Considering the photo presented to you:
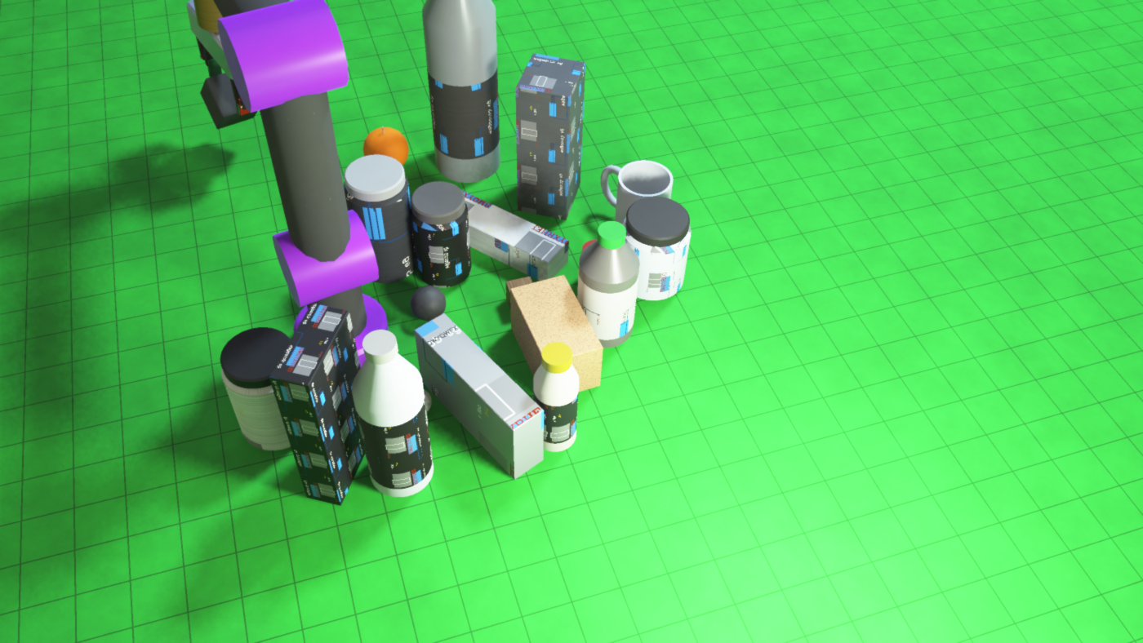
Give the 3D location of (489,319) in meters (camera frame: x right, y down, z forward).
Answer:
(-0.097, -0.002, 1.208)

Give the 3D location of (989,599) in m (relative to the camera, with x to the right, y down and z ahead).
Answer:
(0.405, 0.269, 0.987)

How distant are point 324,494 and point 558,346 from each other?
279mm

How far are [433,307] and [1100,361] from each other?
2.559 feet

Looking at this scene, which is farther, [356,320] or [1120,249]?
[1120,249]

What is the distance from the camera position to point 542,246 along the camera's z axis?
1236 mm

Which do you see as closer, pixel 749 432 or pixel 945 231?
pixel 749 432

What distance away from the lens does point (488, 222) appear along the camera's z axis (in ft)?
4.139

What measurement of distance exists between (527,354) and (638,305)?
16.1 centimetres

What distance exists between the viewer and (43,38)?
1.560m

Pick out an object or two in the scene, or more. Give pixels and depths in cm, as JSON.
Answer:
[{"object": "bottle", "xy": [557, 396], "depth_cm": 101.4}]

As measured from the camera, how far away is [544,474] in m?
1.067

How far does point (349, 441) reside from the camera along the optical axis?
1.019m

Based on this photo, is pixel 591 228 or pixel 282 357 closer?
pixel 282 357

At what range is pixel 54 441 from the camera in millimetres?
1077

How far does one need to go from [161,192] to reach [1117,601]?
3.958ft

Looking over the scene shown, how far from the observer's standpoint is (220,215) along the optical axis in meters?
1.312

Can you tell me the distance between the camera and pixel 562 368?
3.262 ft
